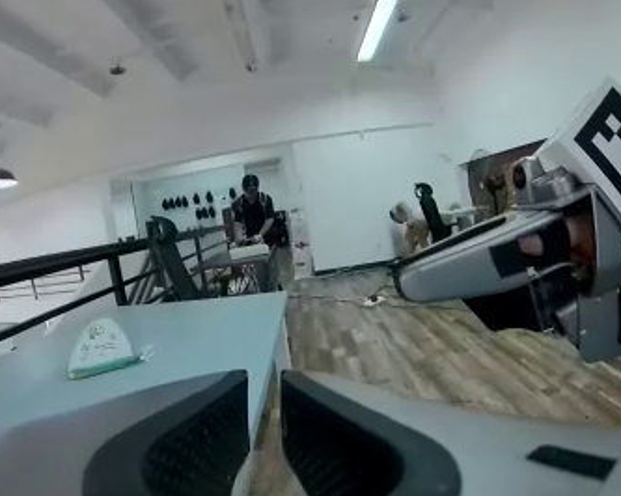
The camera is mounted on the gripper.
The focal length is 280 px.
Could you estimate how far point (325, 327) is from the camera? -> 2.61 meters
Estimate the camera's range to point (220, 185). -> 5.60 meters
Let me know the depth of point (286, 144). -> 4.41 meters
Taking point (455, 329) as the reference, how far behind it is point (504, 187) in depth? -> 0.84 meters
